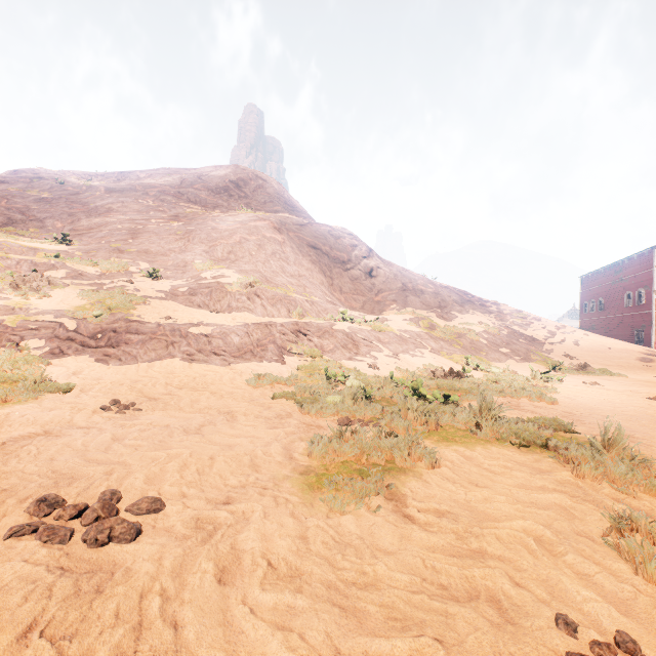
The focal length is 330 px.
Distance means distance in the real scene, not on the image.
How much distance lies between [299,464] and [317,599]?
5.32 ft

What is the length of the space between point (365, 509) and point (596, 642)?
135cm

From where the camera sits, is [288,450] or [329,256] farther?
[329,256]

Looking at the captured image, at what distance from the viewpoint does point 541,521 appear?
240 centimetres

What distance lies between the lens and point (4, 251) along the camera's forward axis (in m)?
13.0

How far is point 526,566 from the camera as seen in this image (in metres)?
1.91

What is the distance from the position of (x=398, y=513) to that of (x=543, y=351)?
20387mm

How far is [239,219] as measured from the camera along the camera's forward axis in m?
21.2

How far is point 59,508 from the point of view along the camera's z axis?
228 cm

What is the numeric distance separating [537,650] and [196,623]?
1459 millimetres

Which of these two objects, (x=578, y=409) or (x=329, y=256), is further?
(x=329, y=256)

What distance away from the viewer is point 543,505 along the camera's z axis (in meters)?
2.66

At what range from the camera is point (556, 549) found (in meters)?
2.06

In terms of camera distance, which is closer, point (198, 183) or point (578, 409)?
point (578, 409)

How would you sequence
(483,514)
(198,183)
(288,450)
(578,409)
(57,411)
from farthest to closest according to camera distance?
(198,183) → (578,409) → (57,411) → (288,450) → (483,514)

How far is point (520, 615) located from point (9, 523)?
9.80ft

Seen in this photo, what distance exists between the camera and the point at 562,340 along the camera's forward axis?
21328 millimetres

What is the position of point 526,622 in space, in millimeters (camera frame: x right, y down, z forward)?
(917, 1363, 1517)

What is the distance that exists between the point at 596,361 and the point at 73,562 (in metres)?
22.8

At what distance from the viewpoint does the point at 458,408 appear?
5.74 meters

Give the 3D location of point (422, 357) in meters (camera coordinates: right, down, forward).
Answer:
(3.71, 1.14, 12.85)

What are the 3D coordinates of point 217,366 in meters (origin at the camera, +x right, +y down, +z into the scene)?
(-2.85, 1.00, 8.49)

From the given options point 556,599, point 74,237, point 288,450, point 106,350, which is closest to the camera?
point 556,599
